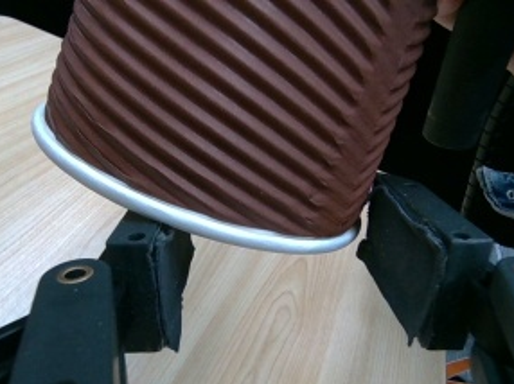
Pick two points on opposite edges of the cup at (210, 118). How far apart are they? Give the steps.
Physical size ≈ 7.6 cm
Edge pixels: (47, 118), (394, 118)
Size in pixels = 394 − 47 = 347 px
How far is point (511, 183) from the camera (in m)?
0.239
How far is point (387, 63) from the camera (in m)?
0.076
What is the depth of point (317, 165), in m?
0.082
